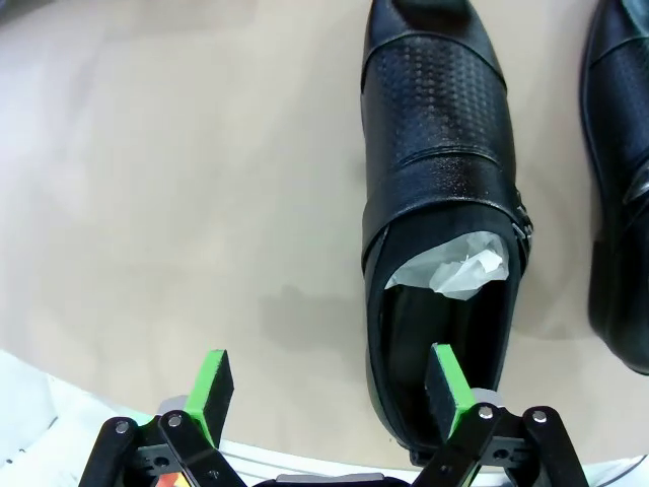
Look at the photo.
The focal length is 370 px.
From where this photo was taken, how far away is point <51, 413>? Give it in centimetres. Estimated at 44.1 centimetres.
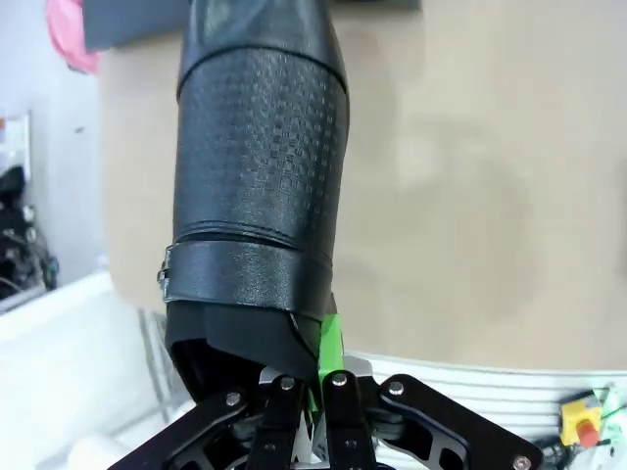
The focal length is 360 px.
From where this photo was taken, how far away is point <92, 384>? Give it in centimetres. Estimated at 140.5 centimetres.
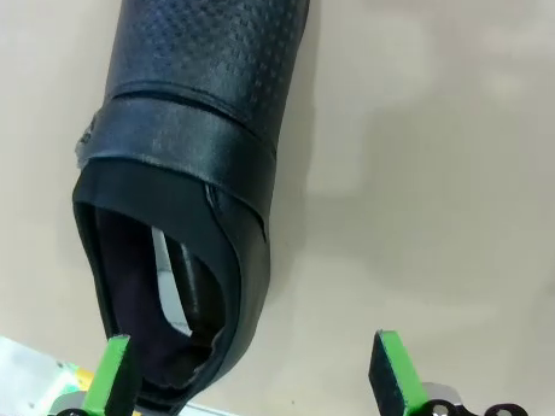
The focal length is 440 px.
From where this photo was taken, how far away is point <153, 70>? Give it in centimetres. Estimated at 14.0 centimetres.
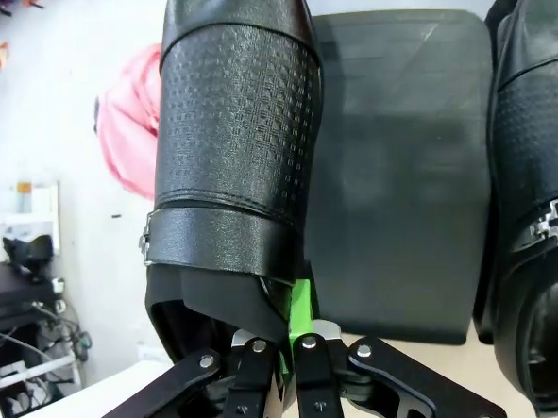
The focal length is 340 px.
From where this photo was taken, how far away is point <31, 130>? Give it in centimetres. Estimated at 218.4 centimetres.
